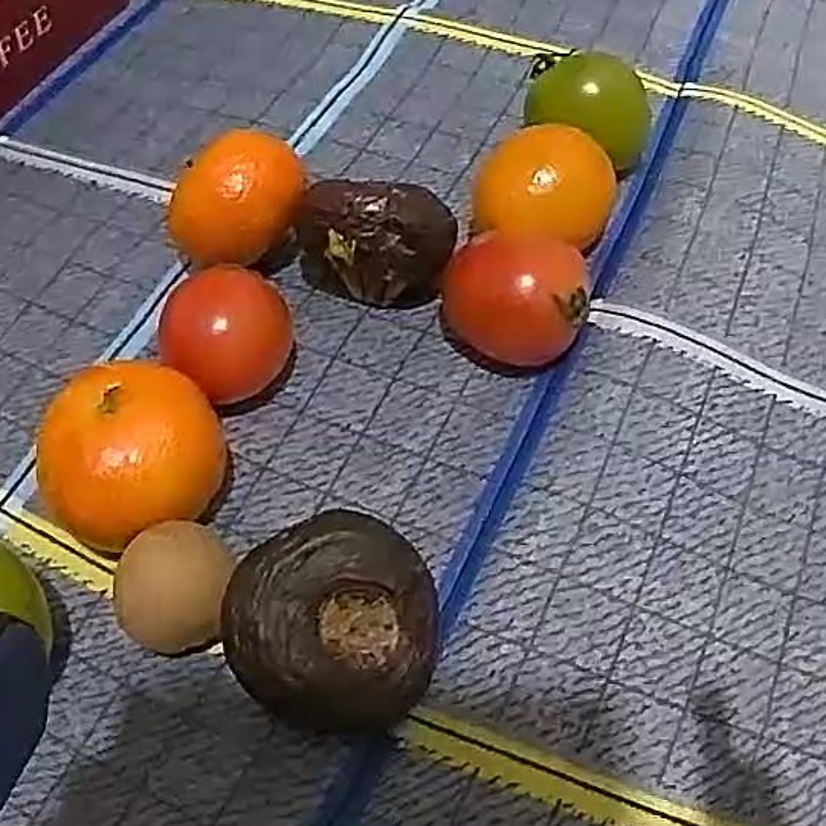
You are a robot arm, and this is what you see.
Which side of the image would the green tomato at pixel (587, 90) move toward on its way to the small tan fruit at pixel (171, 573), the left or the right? left
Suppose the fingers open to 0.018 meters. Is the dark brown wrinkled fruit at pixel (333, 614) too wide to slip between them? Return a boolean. True
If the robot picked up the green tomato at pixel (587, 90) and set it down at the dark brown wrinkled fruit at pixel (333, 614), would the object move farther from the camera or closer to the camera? closer
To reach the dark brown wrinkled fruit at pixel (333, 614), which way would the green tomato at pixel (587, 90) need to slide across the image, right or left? left
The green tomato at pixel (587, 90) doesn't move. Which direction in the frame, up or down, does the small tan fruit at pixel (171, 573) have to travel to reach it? up
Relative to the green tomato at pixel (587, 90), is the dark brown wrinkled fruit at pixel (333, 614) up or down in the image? down
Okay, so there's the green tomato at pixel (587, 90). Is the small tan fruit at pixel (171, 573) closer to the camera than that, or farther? closer
